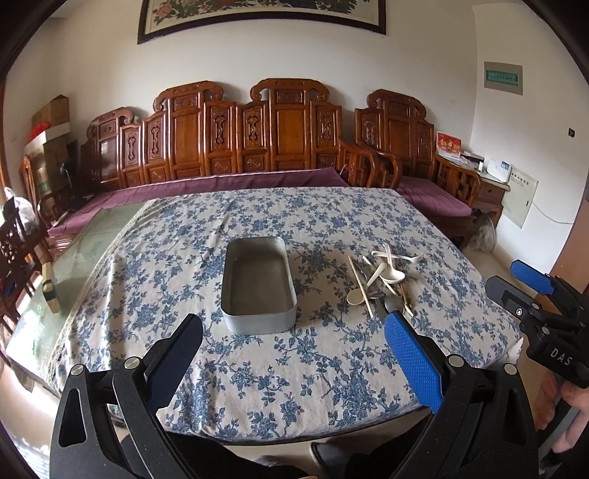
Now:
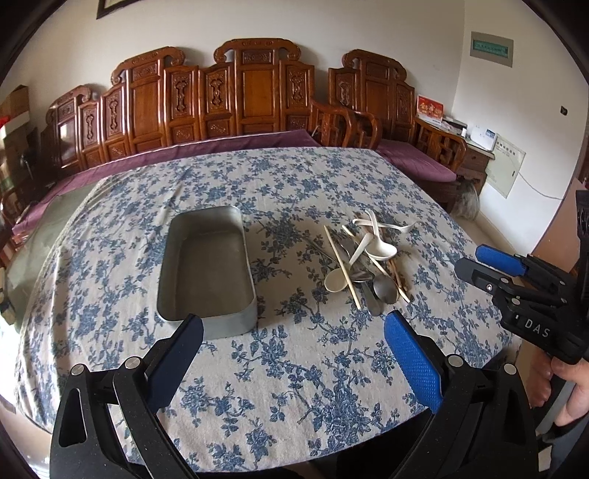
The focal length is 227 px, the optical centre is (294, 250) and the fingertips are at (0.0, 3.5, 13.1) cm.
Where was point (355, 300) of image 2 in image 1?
[369, 312]
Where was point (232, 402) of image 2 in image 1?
[272, 380]
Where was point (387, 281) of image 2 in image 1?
[396, 299]
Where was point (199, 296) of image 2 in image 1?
[249, 304]
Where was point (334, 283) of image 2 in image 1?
[354, 299]
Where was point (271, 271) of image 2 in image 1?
[306, 288]
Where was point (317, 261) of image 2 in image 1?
[342, 282]
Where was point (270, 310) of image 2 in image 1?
[304, 316]
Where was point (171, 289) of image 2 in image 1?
[227, 297]
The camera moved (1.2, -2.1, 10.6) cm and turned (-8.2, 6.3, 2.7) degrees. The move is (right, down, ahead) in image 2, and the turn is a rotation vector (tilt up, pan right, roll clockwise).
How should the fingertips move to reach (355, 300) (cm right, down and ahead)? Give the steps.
Same point in image 1: (369, 312)
Lens distortion: too large to triangulate
Depth: about 31.1 cm
Right of the camera: about 8.7 cm
Down from the camera: about 7.1 cm
Offset = (right, down, depth) - fingertips = (8.7, 7.1, 31.1) - (0.0, 3.5, 13.1) = (8.7, 3.6, 18.0) cm
Is that point where the fingertips would close? no
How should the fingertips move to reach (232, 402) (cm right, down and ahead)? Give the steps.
Same point in image 1: (272, 380)
Lens distortion: too large to triangulate
Depth: about 20.4 cm
Right of the camera: about -6.8 cm
Down from the camera: about 16.8 cm
Offset = (right, down, depth) - fingertips = (-6.8, 16.8, 20.4) - (0.0, 3.5, 13.1) = (-6.8, 13.3, 7.3) cm
Is that point where the fingertips would close? no
